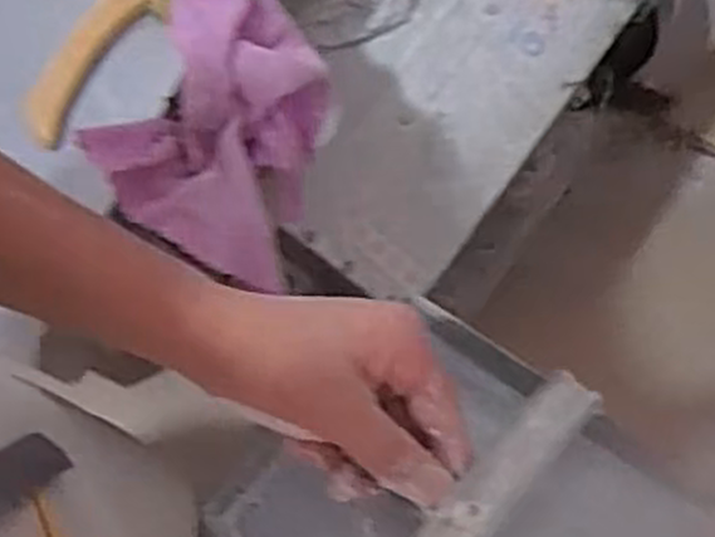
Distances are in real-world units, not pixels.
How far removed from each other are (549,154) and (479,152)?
0.42 m

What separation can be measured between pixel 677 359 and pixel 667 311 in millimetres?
85

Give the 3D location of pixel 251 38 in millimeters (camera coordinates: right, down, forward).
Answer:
(-73, -159, 687)

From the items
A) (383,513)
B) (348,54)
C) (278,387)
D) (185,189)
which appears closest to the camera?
(278,387)

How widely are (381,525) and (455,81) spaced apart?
54.1 cm

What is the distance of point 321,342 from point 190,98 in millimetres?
309

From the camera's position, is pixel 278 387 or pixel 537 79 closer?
pixel 278 387

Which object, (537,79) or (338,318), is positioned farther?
(537,79)

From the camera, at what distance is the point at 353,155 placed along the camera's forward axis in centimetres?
95.1

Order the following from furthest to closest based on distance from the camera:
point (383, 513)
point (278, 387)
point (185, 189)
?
1. point (185, 189)
2. point (383, 513)
3. point (278, 387)

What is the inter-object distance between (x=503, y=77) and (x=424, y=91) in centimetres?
8.1

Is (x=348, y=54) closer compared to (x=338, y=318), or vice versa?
(x=338, y=318)

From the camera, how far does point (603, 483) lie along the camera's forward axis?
54.5cm

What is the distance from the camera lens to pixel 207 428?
1.47m

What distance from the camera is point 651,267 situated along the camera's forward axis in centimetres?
171.1

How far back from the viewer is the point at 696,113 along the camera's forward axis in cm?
164.1

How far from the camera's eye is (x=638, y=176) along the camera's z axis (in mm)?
1692

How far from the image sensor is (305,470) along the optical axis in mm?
550

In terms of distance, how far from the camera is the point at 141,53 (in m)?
0.80

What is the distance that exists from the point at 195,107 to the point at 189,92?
0.037 ft

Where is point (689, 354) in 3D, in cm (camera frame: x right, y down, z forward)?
(56.3, 14.5, 167.1)

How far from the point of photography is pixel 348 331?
436 mm

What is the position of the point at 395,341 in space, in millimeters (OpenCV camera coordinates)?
(17, 32, 437)
